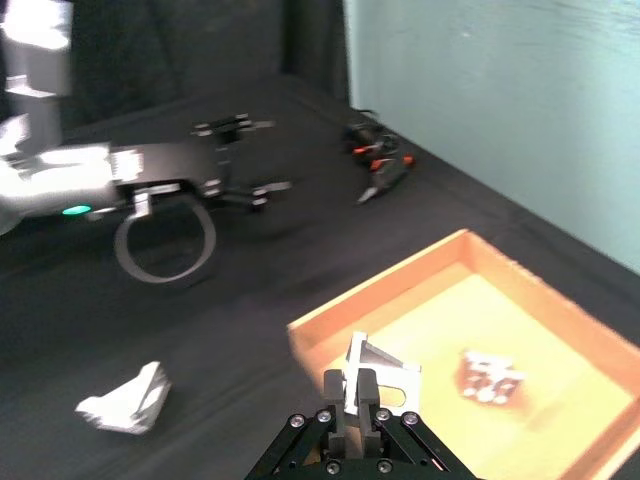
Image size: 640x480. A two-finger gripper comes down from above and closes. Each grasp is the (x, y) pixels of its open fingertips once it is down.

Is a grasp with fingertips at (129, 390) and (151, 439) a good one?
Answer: Yes

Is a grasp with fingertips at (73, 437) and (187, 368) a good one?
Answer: Yes

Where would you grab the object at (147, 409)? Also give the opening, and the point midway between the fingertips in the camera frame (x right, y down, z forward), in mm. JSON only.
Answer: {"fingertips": [[132, 457], [138, 374]], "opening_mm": 65, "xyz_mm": [-140, 131, 298]}

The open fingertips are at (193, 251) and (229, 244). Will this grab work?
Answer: Yes

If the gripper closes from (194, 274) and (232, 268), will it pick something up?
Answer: No

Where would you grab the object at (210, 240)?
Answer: [[200, 219], [223, 262]]

